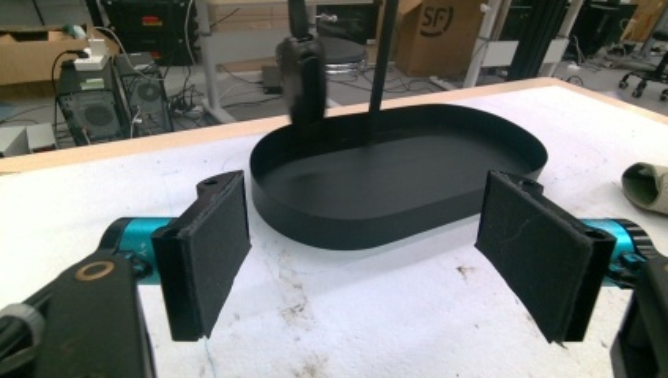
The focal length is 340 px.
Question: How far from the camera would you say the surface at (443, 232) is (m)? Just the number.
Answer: 0.27

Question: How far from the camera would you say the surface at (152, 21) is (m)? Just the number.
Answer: 2.15

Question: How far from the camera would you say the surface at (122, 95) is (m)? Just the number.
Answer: 1.34

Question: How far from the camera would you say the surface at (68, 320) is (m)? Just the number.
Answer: 0.05

